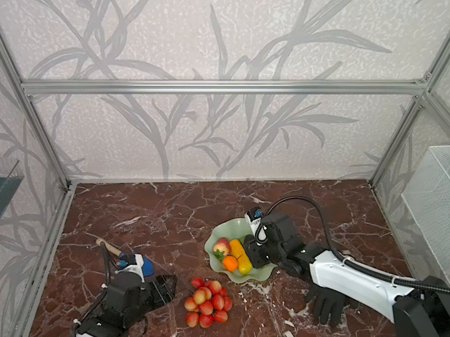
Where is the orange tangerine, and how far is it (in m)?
(229, 263), 0.975 m
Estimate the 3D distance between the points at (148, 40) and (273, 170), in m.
0.635
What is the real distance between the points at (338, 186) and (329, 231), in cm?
23.0
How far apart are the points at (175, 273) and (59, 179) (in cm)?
60.3
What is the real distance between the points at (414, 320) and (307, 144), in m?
0.818
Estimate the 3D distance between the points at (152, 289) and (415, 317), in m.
0.519
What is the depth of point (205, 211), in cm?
115.0
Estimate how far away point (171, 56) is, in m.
0.916
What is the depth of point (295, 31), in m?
0.868
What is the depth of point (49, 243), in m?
1.103
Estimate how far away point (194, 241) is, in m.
1.072
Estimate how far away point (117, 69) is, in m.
0.939
